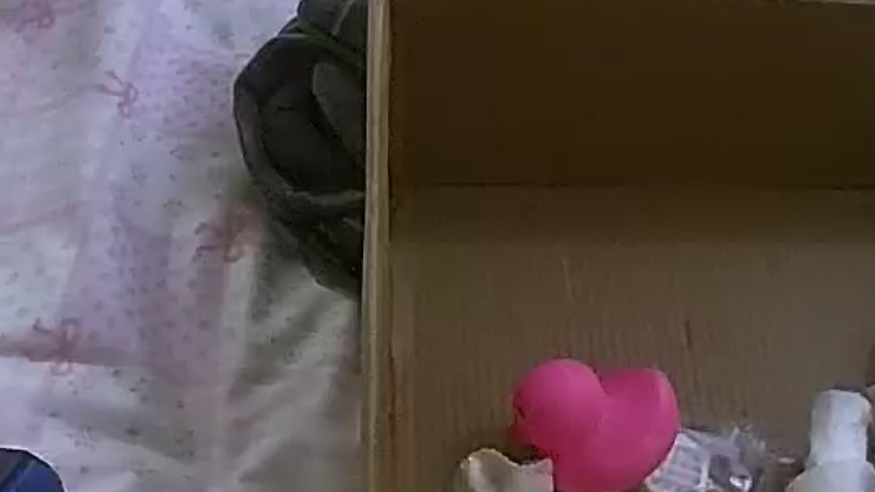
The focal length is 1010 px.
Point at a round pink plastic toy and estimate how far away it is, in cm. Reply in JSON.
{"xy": [598, 432], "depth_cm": 29.5}
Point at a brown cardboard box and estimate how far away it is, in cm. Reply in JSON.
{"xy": [690, 101], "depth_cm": 35.3}
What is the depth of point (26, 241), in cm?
37.9
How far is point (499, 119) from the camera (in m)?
0.358
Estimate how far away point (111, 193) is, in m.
0.388
